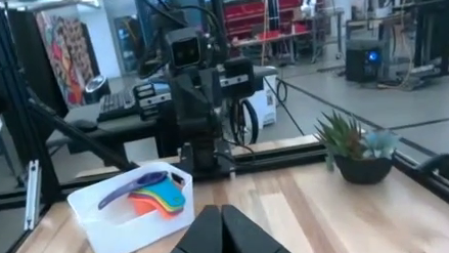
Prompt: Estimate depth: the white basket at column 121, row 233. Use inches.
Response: 20.1 inches

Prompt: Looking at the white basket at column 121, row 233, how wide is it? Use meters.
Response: 0.183 meters

